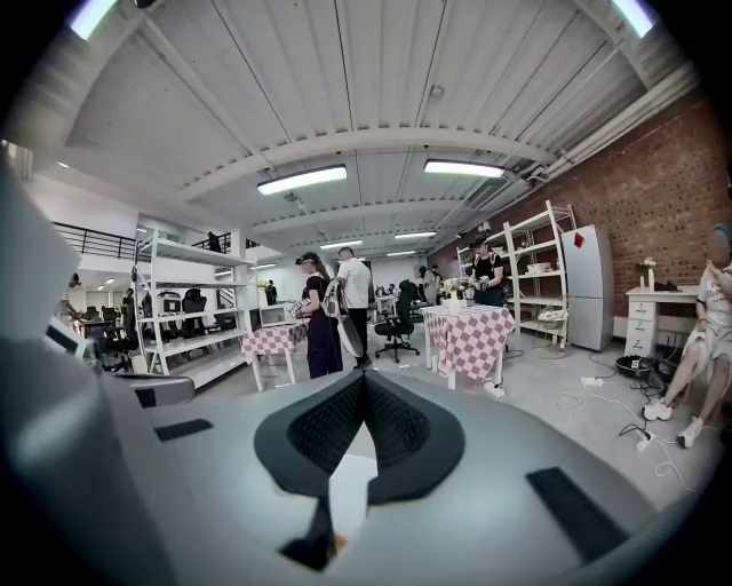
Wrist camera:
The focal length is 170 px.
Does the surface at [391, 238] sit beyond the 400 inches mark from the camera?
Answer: No
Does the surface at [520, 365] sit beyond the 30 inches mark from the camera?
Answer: Yes
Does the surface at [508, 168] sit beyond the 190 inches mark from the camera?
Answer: No
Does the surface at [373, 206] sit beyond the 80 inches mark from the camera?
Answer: Yes
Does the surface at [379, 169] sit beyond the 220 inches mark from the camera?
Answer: No
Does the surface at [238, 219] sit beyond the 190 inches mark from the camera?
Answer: No
